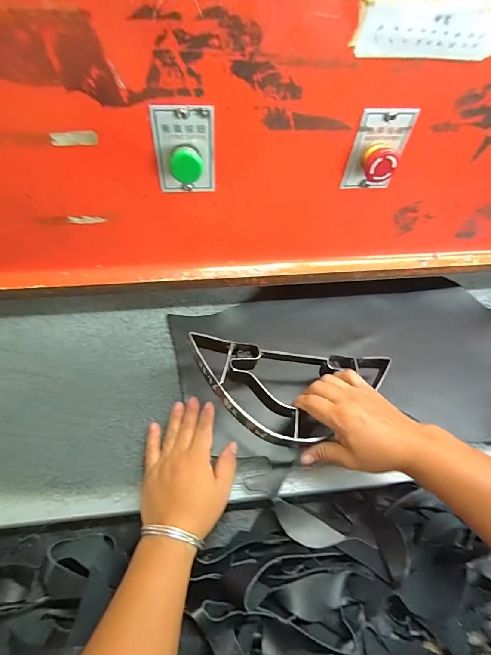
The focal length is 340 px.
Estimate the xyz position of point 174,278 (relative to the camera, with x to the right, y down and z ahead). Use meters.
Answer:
(-0.101, -0.070, 0.482)

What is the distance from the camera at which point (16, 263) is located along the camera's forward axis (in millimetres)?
430

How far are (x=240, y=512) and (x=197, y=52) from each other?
483mm

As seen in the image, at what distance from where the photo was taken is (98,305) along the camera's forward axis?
1.775 feet

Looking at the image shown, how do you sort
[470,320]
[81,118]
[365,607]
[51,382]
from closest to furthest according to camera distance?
[81,118], [365,607], [51,382], [470,320]

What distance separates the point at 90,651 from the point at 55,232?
413mm

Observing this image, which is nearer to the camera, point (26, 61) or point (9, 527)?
point (26, 61)

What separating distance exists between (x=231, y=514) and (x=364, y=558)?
15.7 cm

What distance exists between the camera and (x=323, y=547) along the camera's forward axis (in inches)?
14.72

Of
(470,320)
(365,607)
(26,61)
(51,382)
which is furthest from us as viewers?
(470,320)

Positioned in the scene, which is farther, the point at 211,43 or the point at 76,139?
the point at 76,139

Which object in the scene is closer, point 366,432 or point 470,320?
point 366,432

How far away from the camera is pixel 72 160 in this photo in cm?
34.8

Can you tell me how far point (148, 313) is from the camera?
1.717 ft

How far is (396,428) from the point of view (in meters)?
0.337

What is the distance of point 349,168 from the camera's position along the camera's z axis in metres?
0.393

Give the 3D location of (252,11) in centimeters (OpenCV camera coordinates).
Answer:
(0.5, -25.0, 26.8)

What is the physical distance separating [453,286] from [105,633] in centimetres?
66.3

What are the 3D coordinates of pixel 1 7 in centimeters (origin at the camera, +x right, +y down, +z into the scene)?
(-17.9, -23.4, 24.8)

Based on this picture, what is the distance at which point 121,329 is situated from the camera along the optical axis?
1.647ft

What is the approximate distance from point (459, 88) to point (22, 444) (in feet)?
2.016

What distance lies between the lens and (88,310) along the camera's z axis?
0.538 metres

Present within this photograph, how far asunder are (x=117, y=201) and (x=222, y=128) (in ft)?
0.480
